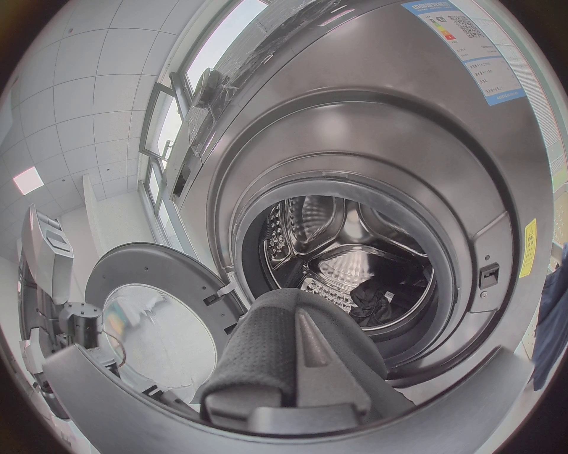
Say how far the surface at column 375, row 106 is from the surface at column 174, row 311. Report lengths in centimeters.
41
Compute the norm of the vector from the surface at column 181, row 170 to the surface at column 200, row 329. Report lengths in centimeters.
32
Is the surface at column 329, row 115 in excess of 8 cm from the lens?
Yes.
